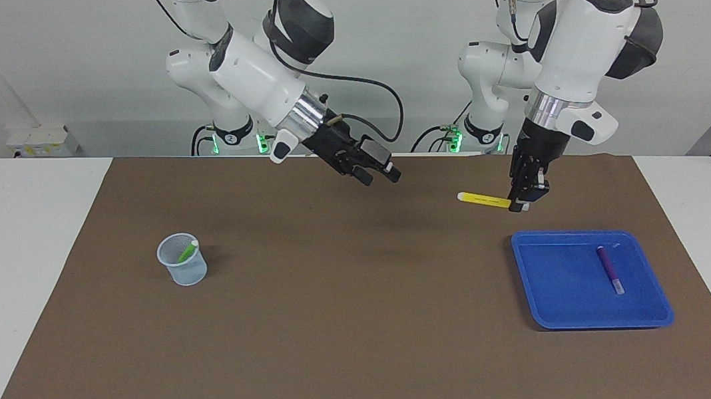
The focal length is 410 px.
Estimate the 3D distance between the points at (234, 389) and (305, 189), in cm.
56.3
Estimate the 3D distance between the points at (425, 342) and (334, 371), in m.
0.210
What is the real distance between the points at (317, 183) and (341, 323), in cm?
43.7
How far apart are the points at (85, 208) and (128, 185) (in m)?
0.122
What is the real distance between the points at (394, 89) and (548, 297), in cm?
117.3
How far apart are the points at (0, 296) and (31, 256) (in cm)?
11.4
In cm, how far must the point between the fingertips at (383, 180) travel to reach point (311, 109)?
19.6
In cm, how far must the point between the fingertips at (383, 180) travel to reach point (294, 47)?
27.0
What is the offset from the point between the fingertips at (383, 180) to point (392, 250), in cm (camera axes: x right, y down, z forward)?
3.8, 14.1, 28.8
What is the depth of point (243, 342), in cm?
90.0
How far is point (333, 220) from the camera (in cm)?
110.3
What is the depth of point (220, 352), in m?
0.887
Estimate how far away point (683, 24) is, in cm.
160.8
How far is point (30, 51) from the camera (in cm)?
157.3
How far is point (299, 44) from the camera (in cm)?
63.2
